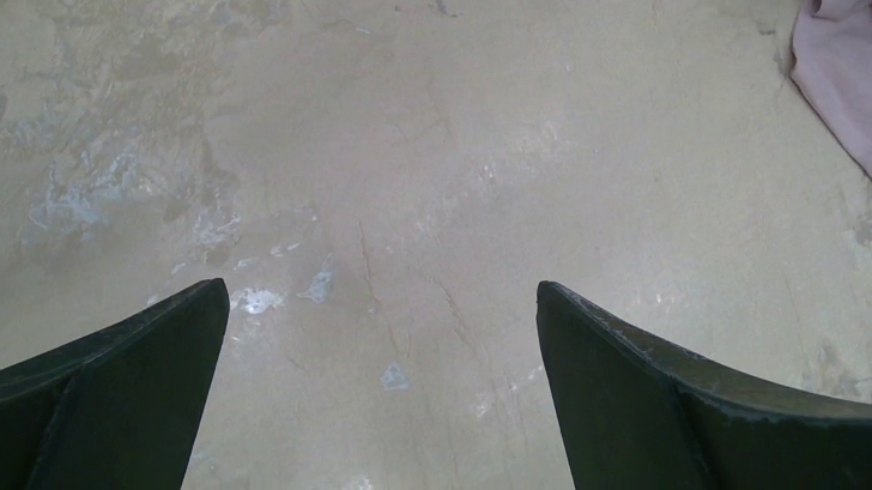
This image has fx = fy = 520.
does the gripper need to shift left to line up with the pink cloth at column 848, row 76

Nope

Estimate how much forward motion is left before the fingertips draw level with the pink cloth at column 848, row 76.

22.4 cm

